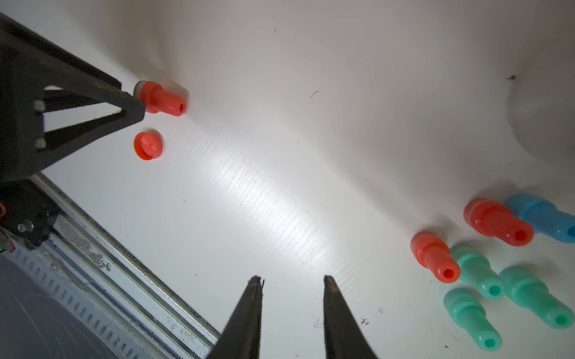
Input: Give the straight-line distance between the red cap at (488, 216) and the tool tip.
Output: Roughly 16.2 cm
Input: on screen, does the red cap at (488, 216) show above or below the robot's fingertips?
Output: Above
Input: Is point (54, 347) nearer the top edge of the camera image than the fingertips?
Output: No
